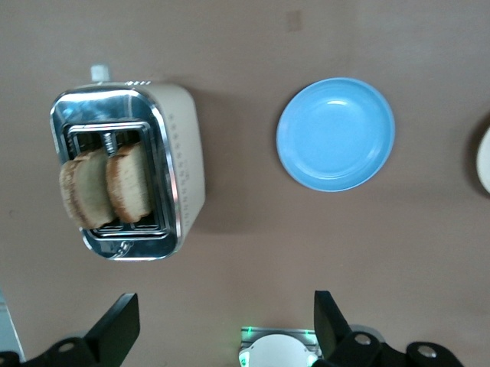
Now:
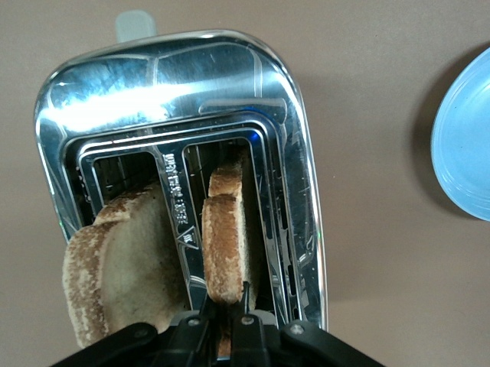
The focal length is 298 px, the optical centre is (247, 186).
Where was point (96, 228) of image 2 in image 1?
[74, 161]
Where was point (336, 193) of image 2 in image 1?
[228, 164]
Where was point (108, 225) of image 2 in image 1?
[79, 160]
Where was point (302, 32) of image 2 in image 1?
[207, 65]
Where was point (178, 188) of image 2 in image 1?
[110, 149]
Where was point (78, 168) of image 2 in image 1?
[68, 136]
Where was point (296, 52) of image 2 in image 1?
[204, 77]
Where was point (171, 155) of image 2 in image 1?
[108, 134]
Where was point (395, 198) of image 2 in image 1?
[263, 170]
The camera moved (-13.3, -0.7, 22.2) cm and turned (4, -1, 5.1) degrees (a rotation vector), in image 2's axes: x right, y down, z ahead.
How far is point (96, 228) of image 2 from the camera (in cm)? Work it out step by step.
Same point in image 1: (74, 161)
Lens distortion: small
Without the rotation = (74, 161) rotated by (-4, 1, -5.1) degrees = (81, 197)
Disparity in y = 197 - 228 = -31 px
Pixels from centre = 197 - 186 = 11 px
Depth = (focal length * move down - pixels from centre * move ahead) / disparity = (298 * (-0.7) - 11 * 22.2) / (-31) = (-208.6 - 244.2) / (-31) = -452.8 / (-31) = 14.6 cm
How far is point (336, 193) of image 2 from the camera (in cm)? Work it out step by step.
Same point in image 1: (228, 164)
Lens distortion: small
Without the rotation = (228, 164) rotated by (-4, 1, -5.1) degrees = (232, 186)
Disparity in x = 232 - 336 = -104 px
Pixels from centre = 232 - 247 = -15 px
Depth = (focal length * move right - pixels from centre * move ahead) / disparity = (298 * (-13.3) - (-15) * 22.2) / (-104) = (-3963.4 - (-333)) / (-104) = -3630.4 / (-104) = 34.9 cm
